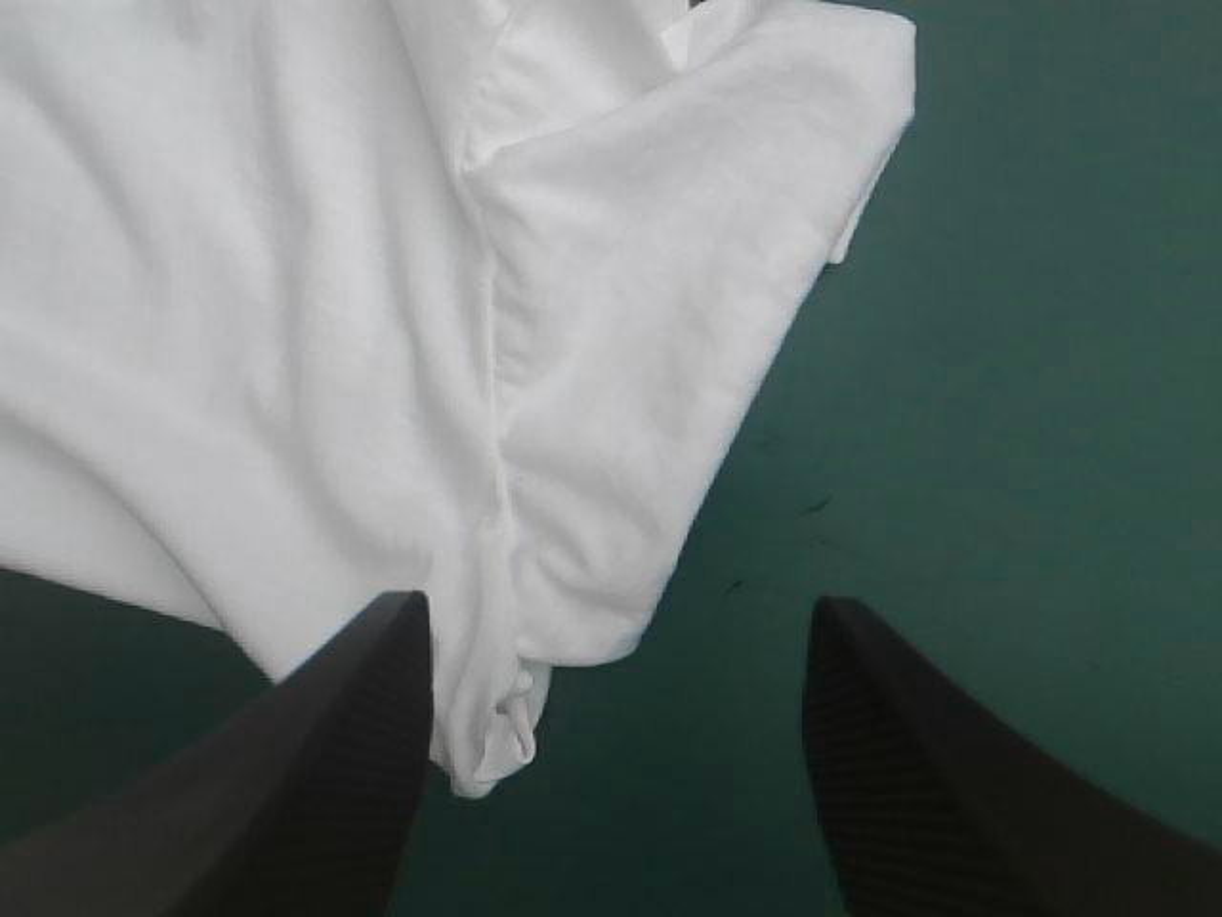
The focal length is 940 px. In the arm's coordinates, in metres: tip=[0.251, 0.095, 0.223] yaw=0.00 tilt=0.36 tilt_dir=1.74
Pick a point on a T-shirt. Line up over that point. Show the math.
T-shirt: pixel (396, 295)
Where the gripper would land: (639, 537)
Error right in the picture ≈ -0.068 m
Error up in the picture ≈ 0.061 m
Picture right, in the arm's axes = (cos(yaw), sin(yaw)) = (cos(0.00), sin(0.00)) = (1.000, 0.000)
Picture up, in the arm's axes = (-sin(yaw), cos(yaw)) = (0.000, 1.000)
Move = error right × picture right + error up × picture up = -0.068 × (1.000, 0.000) + 0.061 × (0.000, 1.000) = (-0.068, 0.061) m
Target = tip + move = (0.251, 0.095) + (-0.068, 0.061) = (0.183, 0.156) m
Distance to move = √((-0.068)² + 0.061²) = 0.091 m
Lined up before moving (within 0.02 m)? 0.091 ≥ 0.02, so no
